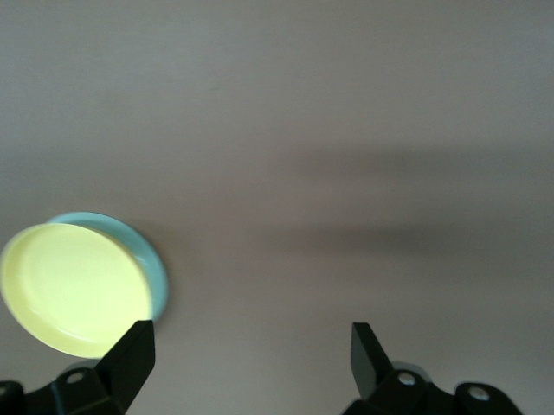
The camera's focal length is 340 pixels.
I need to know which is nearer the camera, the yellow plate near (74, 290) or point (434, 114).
point (434, 114)
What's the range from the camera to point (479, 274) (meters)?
0.388
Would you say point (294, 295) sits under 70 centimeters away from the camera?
Yes.
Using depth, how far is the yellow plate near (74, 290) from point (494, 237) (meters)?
0.509
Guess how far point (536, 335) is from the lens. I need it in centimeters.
40.7
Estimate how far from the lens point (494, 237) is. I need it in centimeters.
37.3
